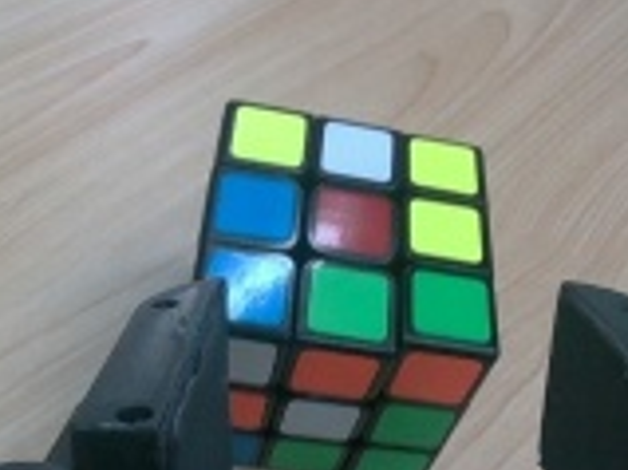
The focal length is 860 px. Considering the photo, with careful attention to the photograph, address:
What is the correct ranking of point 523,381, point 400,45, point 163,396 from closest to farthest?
point 163,396 < point 523,381 < point 400,45

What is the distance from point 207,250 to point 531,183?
142 mm

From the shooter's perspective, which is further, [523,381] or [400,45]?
[400,45]

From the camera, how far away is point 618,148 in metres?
0.29

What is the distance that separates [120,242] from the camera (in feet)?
0.74

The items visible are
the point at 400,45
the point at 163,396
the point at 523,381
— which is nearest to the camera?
the point at 163,396

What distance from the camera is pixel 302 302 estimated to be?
0.15 meters

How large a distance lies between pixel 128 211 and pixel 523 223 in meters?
0.11

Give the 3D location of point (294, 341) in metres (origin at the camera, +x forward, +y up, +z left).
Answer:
(0.149, -0.019, 0.003)

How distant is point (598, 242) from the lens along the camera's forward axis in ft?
0.84

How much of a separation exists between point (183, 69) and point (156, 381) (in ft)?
0.66

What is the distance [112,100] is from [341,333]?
137mm

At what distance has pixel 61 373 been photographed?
0.20 metres

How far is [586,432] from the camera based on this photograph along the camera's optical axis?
0.305 ft

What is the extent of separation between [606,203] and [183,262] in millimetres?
133

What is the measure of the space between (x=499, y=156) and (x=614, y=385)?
19.2 cm

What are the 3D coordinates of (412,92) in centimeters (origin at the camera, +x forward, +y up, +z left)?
(28.4, 4.5, -3.2)

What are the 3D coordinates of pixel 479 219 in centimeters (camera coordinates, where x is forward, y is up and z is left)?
(17.2, 0.3, -3.3)

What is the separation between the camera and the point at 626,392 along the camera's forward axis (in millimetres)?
84

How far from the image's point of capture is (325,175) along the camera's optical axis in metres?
0.17

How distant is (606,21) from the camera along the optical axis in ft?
1.09
